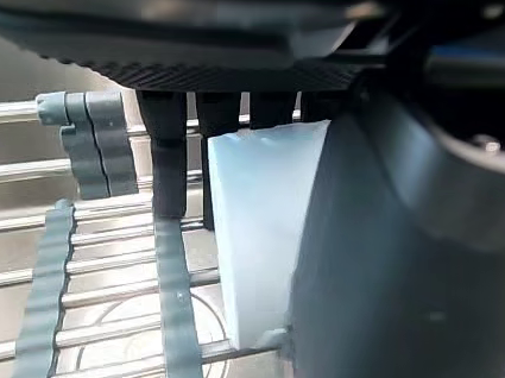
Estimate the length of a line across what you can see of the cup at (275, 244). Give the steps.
True size ~ 5.1 cm
Endpoints: (267, 129), (281, 329)
Apparent size = sqrt((281 - 267)**2 + (329 - 129)**2) = 200 px
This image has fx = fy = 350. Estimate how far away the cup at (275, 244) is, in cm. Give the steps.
Depth = focal length * true size / apparent size = 350 * 5.1 / 200 = 8.9 cm
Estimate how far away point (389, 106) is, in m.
0.050
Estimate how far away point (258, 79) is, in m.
0.072
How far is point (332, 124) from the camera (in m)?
0.063
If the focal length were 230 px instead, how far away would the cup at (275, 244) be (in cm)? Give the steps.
Depth = focal length * true size / apparent size = 230 * 5.1 / 200 = 5.9 cm
